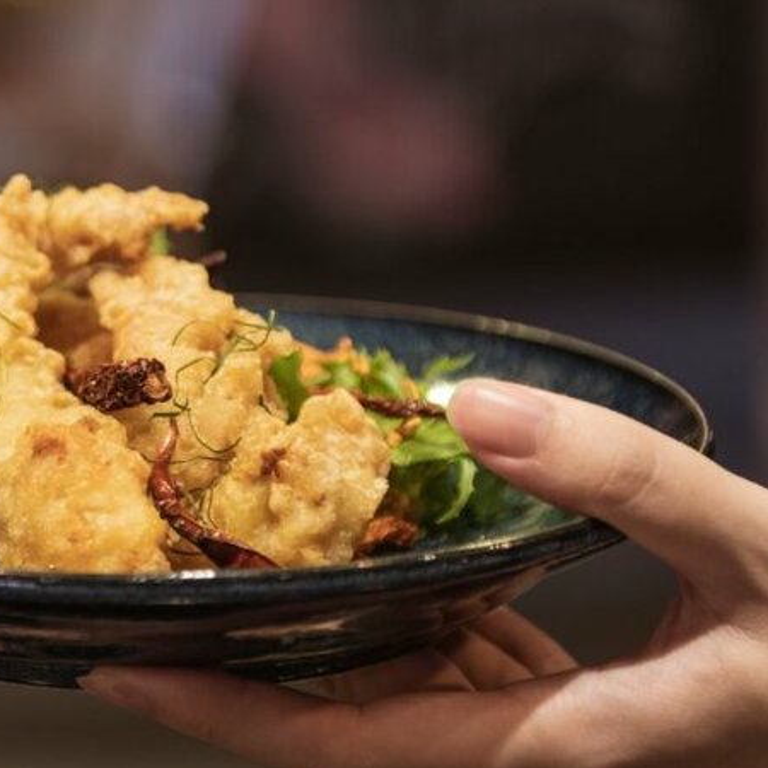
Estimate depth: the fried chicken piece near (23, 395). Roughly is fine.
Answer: I'd say 56 cm.
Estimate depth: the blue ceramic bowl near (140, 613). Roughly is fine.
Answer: I'd say 49 cm.
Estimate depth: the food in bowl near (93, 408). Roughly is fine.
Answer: I'd say 56 cm.
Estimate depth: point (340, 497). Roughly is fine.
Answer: I'd say 54 cm.
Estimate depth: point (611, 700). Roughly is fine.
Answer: I'd say 52 cm.
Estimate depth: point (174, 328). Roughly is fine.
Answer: I'd say 57 cm.
